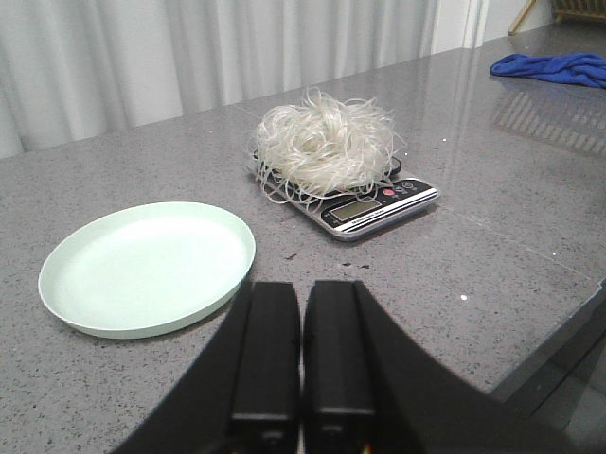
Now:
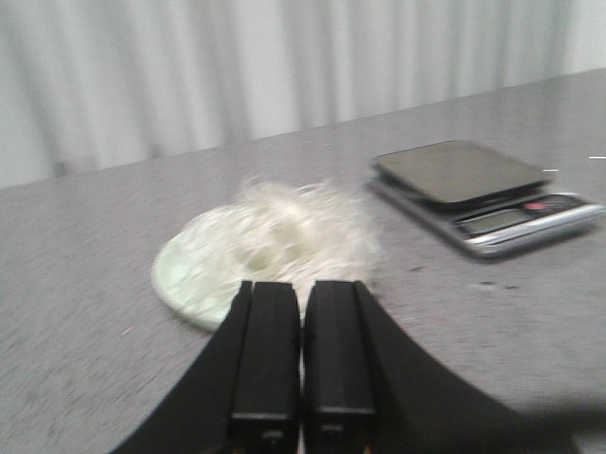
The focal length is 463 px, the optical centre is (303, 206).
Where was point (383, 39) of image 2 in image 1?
[262, 23]
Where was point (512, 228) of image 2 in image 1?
[370, 214]
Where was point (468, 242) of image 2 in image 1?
[334, 229]
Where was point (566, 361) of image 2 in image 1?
[402, 326]
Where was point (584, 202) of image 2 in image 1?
[427, 186]
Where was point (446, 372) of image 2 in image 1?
on the gripper
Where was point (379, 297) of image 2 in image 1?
hidden
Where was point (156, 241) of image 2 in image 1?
[39, 247]
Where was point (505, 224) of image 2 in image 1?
[364, 211]
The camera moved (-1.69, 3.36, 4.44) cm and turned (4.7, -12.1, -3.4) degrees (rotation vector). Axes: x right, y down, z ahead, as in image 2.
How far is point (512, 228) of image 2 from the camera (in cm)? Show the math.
Match in image 1: (370, 214)
Lens distortion: small
With the camera's turn undone = (370, 214) rotated by (-4.7, 12.1, 3.4) degrees = (473, 261)
Disparity in x = 473 - 512 = -39 px
Pixels from centre = 473 - 303 = 170 px
Depth = (focal length * move right - pixels from centre * move ahead) / disparity = (463 * (-1.69) - 170 * 4.44) / (-39) = (-782.47 - 754.8) / (-39) = -1537.27 / (-39) = 39.4 cm
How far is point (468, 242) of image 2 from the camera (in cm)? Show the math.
Match in image 1: (334, 229)
Lens distortion: small
With the camera's turn undone = (334, 229) rotated by (-4.7, 12.1, 3.4) degrees = (433, 274)
Disparity in x = 433 - 468 = -35 px
Pixels from centre = 433 - 303 = 130 px
Depth = (focal length * move right - pixels from centre * move ahead) / disparity = (463 * (-1.69) - 130 * 4.44) / (-35) = (-782.47 - 577.2) / (-35) = -1359.67 / (-35) = 38.8 cm
